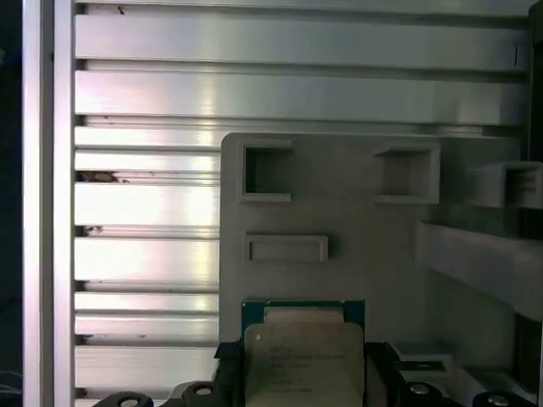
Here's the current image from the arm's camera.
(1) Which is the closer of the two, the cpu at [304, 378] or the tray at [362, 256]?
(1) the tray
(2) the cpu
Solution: 2
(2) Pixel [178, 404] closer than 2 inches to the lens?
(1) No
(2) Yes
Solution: 1
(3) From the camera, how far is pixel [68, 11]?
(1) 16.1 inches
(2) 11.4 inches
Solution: 2
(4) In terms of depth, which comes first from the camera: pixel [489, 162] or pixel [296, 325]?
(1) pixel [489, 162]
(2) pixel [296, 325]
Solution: 2
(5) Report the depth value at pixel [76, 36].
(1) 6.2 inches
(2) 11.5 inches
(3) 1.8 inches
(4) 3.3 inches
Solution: 2
